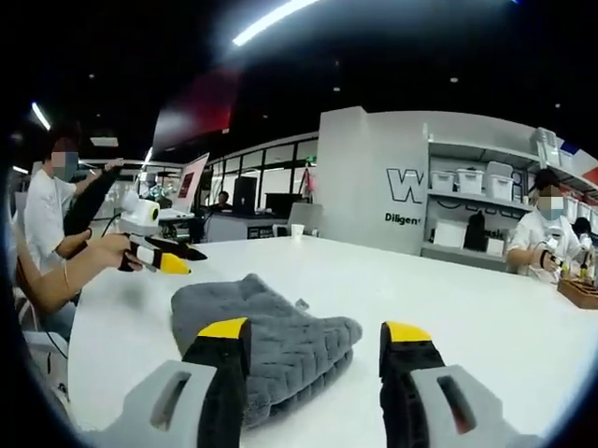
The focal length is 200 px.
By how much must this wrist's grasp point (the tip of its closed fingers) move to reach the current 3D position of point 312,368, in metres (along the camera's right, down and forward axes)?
(-0.008, 0.067, 0.019)

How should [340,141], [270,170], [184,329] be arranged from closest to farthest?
[184,329] < [340,141] < [270,170]

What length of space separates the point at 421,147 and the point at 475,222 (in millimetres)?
1273

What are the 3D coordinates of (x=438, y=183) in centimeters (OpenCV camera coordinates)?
(144.1, -54.6, 180.2)

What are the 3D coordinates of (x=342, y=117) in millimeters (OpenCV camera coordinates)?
(525, -1805, 2676)

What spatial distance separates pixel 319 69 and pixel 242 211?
91.98 inches

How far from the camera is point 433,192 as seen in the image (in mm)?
1748

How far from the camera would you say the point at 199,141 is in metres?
0.65

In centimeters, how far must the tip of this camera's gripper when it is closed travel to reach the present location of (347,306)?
26.5

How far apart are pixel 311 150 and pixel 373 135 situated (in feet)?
4.91

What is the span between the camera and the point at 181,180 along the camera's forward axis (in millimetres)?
828

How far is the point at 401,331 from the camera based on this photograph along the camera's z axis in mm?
84

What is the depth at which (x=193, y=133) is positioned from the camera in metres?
0.61

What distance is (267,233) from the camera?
256.8 centimetres

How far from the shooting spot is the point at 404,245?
8.246 feet

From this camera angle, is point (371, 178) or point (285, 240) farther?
point (371, 178)

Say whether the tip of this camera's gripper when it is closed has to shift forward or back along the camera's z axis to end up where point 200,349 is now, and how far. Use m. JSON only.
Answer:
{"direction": "back", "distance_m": 0.063}

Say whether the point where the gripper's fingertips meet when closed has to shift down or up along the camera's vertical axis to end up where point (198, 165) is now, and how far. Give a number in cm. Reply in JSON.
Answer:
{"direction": "up", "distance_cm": 33.5}

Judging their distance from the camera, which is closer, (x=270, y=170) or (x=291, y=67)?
(x=291, y=67)

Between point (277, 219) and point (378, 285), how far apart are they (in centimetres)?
227.1

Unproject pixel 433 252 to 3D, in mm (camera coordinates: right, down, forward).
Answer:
(1535, 247, 2087)

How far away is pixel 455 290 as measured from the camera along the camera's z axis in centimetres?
44.1

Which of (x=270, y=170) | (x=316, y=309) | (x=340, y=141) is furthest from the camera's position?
(x=270, y=170)

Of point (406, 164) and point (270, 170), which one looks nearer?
point (406, 164)

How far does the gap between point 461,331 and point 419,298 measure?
6.46 inches

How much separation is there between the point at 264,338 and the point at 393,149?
2938 mm

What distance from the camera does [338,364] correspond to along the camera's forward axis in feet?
0.59
